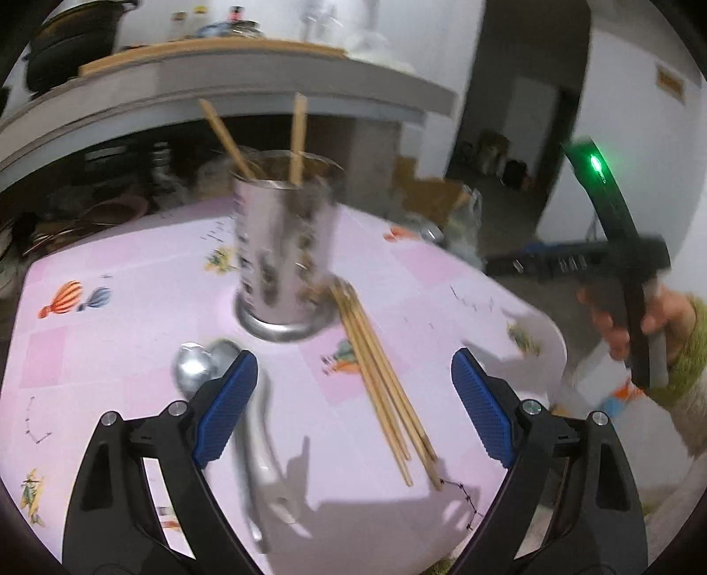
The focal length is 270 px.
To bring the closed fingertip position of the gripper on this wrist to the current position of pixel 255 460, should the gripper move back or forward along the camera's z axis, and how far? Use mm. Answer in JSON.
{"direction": "forward", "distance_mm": 29}

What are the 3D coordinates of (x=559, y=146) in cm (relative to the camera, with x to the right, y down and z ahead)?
(331.2, -218.0, 305.9)

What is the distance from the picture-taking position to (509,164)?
3.561m

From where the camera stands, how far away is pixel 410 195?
94.5cm

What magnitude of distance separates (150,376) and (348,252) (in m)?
0.321

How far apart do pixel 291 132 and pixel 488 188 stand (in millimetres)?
3124

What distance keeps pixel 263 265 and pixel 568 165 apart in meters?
2.602

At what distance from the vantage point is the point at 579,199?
1.655m

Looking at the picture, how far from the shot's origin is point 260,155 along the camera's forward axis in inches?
9.48

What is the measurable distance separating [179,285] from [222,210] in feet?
0.675

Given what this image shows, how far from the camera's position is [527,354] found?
0.289m

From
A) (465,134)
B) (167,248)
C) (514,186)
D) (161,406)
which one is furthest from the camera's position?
(465,134)

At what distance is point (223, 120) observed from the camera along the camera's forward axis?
0.682 metres

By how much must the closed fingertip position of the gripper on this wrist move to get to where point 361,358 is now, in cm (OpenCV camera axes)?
(0.7, 4.2, 13.5)

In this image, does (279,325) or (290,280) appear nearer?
(290,280)

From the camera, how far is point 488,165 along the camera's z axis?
12.608 feet

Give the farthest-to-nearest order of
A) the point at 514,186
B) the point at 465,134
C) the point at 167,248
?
the point at 465,134, the point at 514,186, the point at 167,248

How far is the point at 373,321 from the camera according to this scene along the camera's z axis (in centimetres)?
31.5

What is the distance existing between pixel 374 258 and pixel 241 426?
1.000 feet

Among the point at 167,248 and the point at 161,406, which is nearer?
the point at 161,406

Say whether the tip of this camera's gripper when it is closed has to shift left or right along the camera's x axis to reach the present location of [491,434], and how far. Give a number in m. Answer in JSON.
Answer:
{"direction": "right", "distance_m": 0.045}

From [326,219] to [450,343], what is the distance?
20.4 centimetres

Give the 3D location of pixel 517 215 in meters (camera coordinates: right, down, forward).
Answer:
(1.768, -0.716, 2.511)

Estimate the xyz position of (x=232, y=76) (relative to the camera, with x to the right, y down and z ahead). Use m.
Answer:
(-0.176, -0.293, 0.276)

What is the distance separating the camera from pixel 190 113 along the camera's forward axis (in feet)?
1.011

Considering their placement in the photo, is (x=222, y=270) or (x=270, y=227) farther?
(x=222, y=270)

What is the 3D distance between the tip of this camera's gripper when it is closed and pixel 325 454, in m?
0.123
